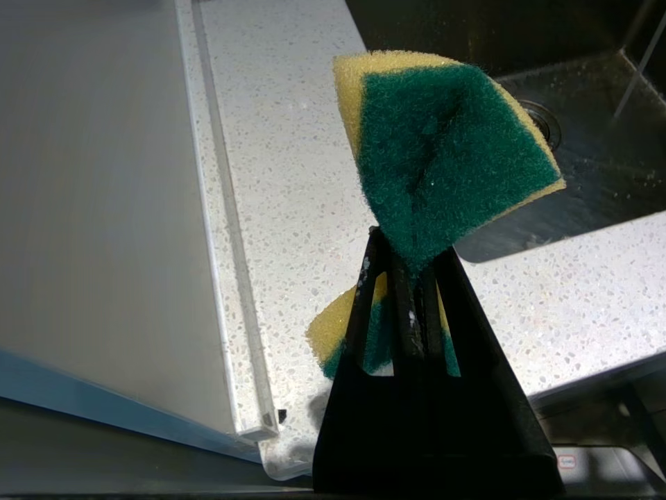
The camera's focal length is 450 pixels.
Question: Find the distance between pixel (659, 272) and the camera. Use centimeters.
Answer: The image puts pixel (659, 272) at a depth of 30.9 cm.

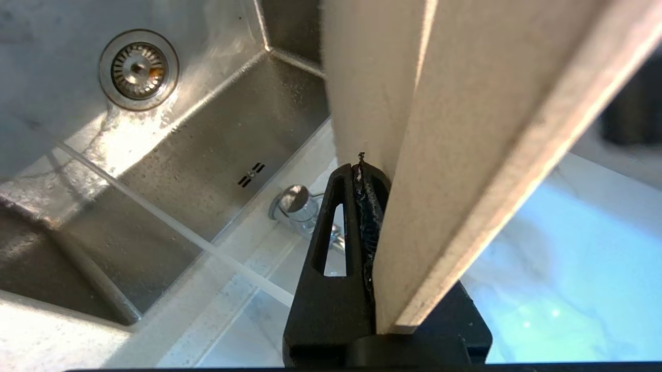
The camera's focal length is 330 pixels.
Question: Find the distance between the steel sink at (217, 145) and the camera. Use centimeters.
Answer: The image puts the steel sink at (217, 145) at a depth of 54.7 cm.

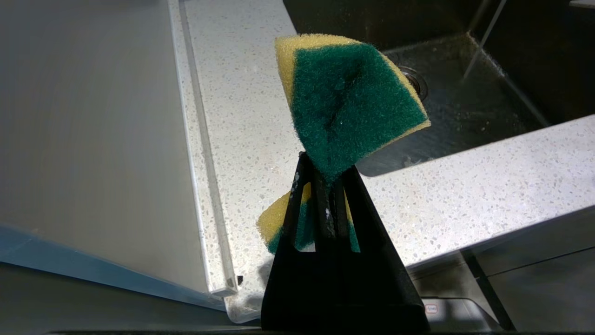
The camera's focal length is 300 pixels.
Question: Find the distance between pixel (398, 187) and the camera. Use centimeters.
Answer: The image puts pixel (398, 187) at a depth of 32.9 cm.

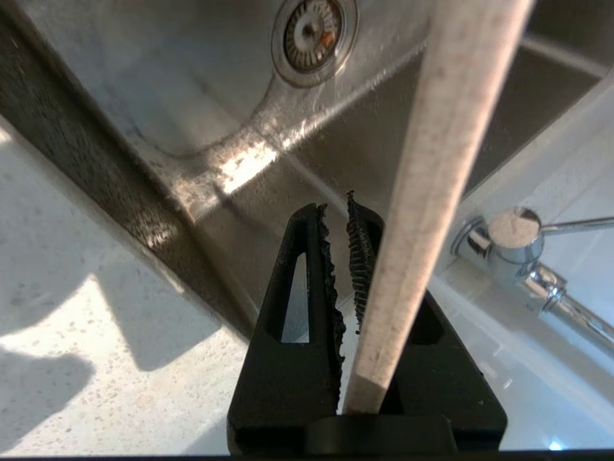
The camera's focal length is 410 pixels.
Question: Find the distance between the sink drain at (313, 32) and the camera. Use centimeters.
Answer: The image puts the sink drain at (313, 32) at a depth of 45.0 cm.

